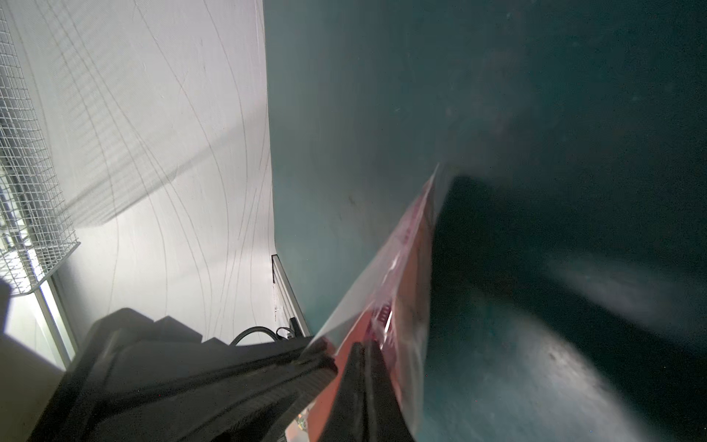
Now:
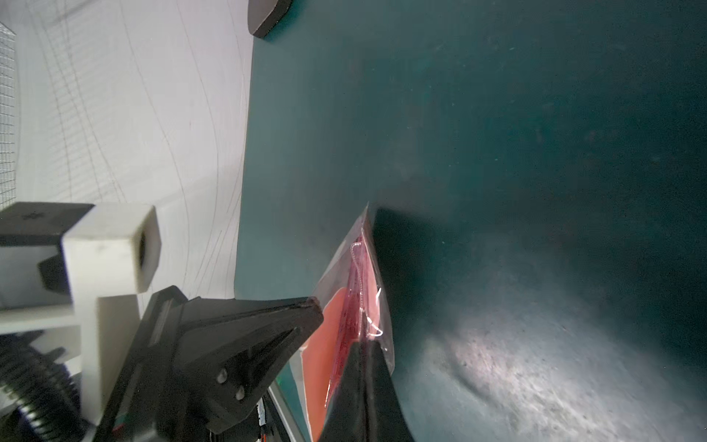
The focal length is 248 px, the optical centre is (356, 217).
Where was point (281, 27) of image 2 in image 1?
out of view
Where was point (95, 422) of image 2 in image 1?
out of view
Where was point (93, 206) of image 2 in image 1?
moved
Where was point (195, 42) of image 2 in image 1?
out of view
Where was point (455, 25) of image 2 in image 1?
out of view
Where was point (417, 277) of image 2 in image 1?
[523, 308]
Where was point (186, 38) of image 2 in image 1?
out of view
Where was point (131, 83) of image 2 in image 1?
[131, 22]
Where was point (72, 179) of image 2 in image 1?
[103, 143]
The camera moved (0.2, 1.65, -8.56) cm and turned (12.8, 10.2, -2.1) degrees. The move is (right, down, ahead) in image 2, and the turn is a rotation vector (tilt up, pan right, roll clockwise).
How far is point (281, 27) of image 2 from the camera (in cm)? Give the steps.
In image 1: out of view, so can't triangulate
Depth by eye ≈ 43.6 cm
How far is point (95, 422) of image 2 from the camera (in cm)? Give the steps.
In image 1: out of view, so can't triangulate
Depth by eye ≈ 11.8 cm
